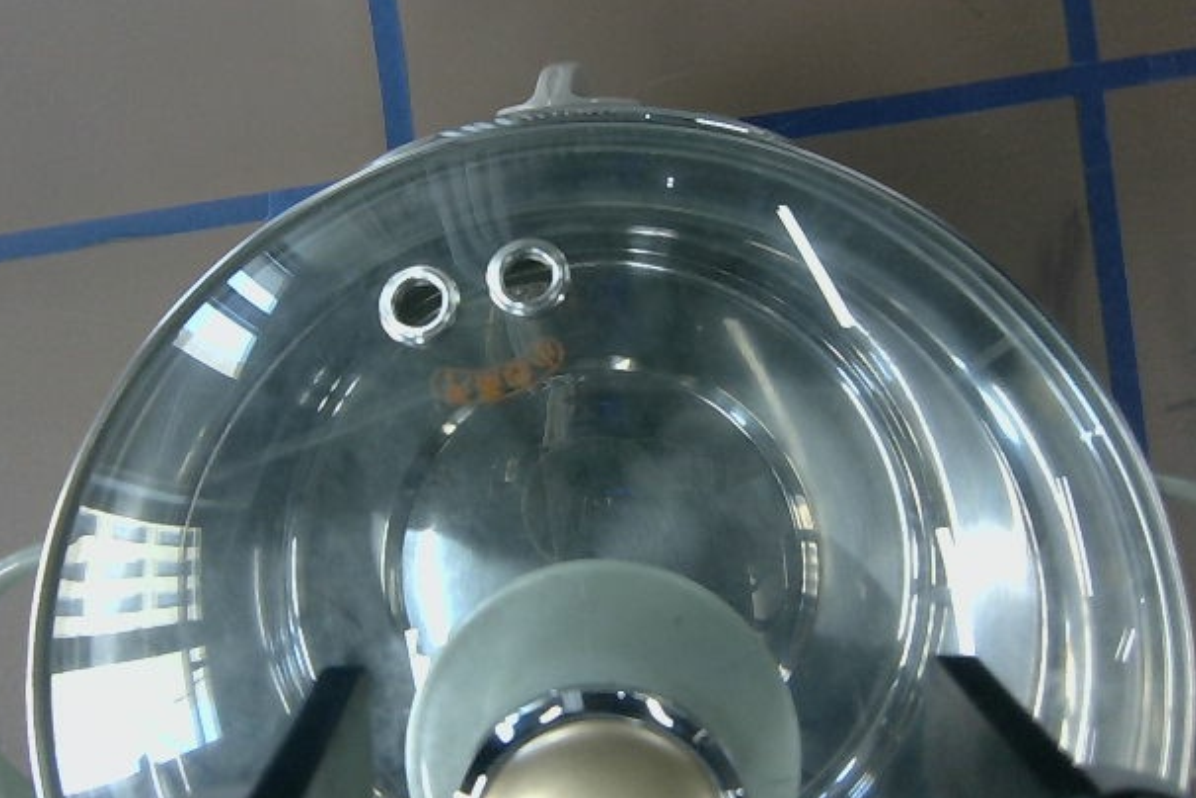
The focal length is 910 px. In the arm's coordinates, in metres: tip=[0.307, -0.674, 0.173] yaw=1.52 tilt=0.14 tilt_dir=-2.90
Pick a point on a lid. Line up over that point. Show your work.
Lid: at (654, 429)
Spot straight below the gripper: (642, 678)
Gap right in the image: about 0.007 m
Gap up in the image: about 0.036 m
Image right, in the arm's axes = (cos(yaw), sin(yaw)) = (cos(1.52), sin(1.52)) = (0.051, 0.999)
Image up, in the arm's axes = (-sin(yaw), cos(yaw)) = (-0.999, 0.051)
Move = gap right * image right + gap up * image up = 0.007 * (0.051, 0.999) + 0.036 * (-0.999, 0.051) = (-0.036, 0.009) m
Target = tip + move = (0.307, -0.674) + (-0.036, 0.009) = (0.271, -0.665) m
Distance to move = sqrt((-0.036)^2 + 0.009^2) = 0.037 m
Already lined up (within 0.02 m)? 0.037 >= 0.02, so no
